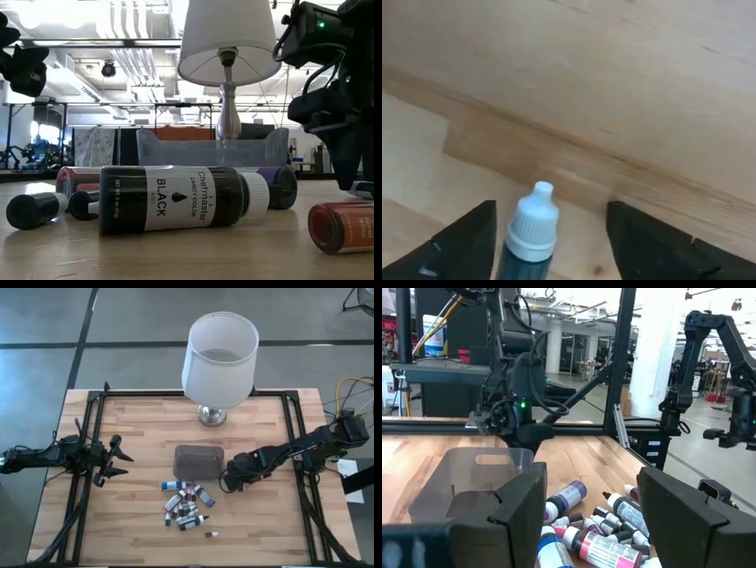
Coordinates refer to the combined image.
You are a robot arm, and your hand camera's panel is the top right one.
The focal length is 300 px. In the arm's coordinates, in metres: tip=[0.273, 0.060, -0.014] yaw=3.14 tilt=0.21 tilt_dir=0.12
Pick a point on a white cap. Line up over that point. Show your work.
White cap: at (527, 245)
Spot straight below the gripper: (559, 218)
Gap right in the image: about -0.008 m
Gap up in the image: about -0.001 m
Image right, in the arm's axes = (cos(yaw), sin(yaw)) = (cos(3.14), sin(3.14)) = (-1.000, 0.002)
Image up, in the arm's axes = (-sin(yaw), cos(yaw)) = (-0.002, -1.000)
Move = gap right * image right + gap up * image up = -0.008 * (-1.000, 0.002) + (-0.001) * (-0.002, -1.000) = (0.008, 0.001) m
Target = tip + move = (0.273, 0.060) + (0.008, 0.001) = (0.281, 0.061) m
Length of the move = sqrt(0.008^2 + 0.001^2) = 0.008 m
Already lined up (within 0.02 m)? 0.008 < 0.02, so yes
